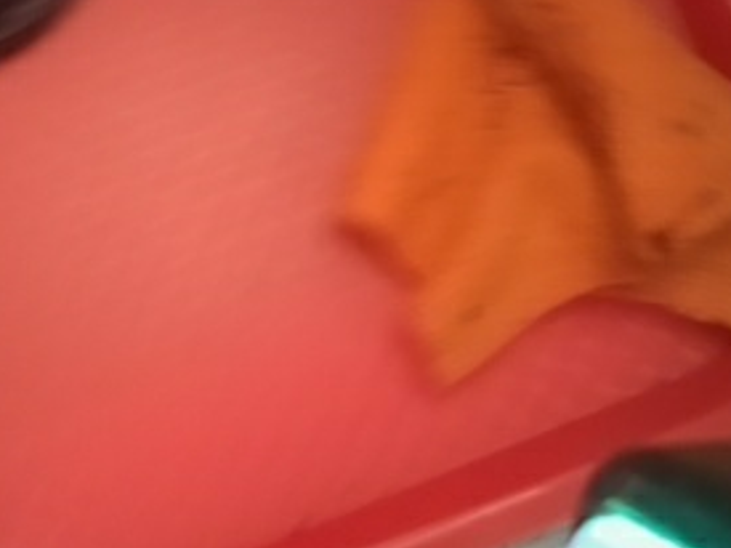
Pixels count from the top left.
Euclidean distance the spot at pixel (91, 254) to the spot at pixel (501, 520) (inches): 5
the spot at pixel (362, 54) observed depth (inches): 9
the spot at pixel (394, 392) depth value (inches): 9
